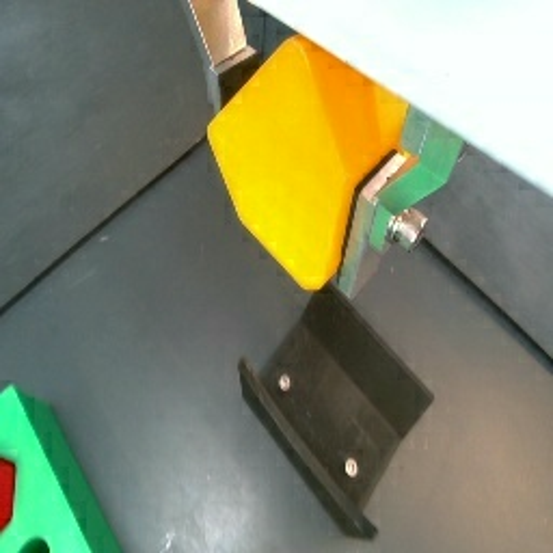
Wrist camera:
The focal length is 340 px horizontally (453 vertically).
So how far is the point at (474, 536) from the point at (72, 363)? Answer in centimetres. Round it. Answer in JSON.
=> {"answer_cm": 36}
So how far is the point at (290, 474) from the point at (331, 59)? Answer in centimetres. Round it. Answer in JSON.
=> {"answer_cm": 25}
So how far is the point at (411, 132) from the point at (379, 439)? Answer in centimetres. Round it. Answer in JSON.
=> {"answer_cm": 24}
camera to the point at (72, 363) distance pls
Answer in centimetres. Round it. Answer in JSON.
=> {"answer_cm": 31}
camera to the point at (156, 504) distance pls
Answer in centimetres. Round it. Answer in JSON.
=> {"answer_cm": 27}
Can you tell how far the point at (474, 536) is from the camera? Answer in centimetres. Round it. Answer in JSON.
=> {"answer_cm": 27}
I need to know: is the point at (331, 59) nearer the camera than the point at (290, 474) is? Answer in JSON.
=> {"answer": true}
From the camera, how far is the point at (411, 132)? Answer in centimetres. Round it. Answer in JSON.
=> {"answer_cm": 10}
